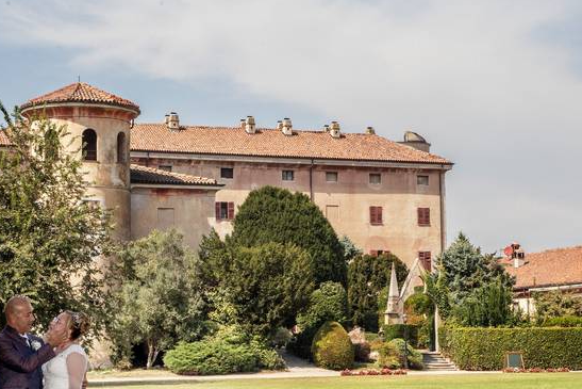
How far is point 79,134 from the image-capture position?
4435cm

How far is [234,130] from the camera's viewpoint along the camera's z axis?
218 ft

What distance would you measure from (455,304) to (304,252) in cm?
958

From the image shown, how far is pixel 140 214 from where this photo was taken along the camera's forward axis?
4845cm

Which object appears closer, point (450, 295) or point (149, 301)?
point (149, 301)

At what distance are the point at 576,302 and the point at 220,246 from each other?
19.0 m

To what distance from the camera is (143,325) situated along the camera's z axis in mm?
40234

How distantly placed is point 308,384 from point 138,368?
1233 cm

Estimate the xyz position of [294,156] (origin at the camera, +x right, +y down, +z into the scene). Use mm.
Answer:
(202, -2430, 64090)

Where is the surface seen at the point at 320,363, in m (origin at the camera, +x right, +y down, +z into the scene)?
(1.26, 7.15, 42.24)

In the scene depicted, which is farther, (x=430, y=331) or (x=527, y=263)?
(x=527, y=263)

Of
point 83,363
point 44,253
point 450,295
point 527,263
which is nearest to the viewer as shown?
point 83,363

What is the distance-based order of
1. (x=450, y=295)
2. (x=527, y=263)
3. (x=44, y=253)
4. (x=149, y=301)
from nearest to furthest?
(x=44, y=253) → (x=149, y=301) → (x=450, y=295) → (x=527, y=263)

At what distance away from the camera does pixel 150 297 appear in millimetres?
40373

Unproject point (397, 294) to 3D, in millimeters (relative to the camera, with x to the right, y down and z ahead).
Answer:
(5115, 4810, 48148)

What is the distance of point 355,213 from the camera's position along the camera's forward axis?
6493cm

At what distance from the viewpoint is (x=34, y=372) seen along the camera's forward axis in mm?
8457

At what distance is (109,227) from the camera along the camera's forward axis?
32.6 m

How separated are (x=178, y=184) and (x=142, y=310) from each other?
10.5 meters

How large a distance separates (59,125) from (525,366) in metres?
22.3

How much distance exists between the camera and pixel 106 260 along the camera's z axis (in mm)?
44587

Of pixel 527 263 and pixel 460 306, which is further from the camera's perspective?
pixel 527 263

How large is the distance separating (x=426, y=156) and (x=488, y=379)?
3490cm
